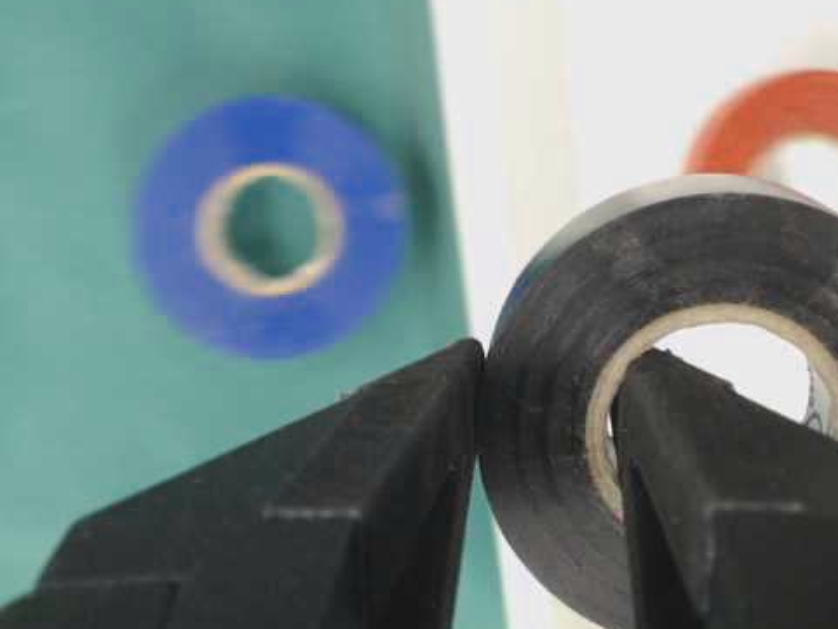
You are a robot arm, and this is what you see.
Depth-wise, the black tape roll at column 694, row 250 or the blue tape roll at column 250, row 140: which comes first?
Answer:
the black tape roll
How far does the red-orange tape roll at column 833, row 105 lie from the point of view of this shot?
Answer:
around 321 mm
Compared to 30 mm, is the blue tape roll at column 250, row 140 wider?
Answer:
yes
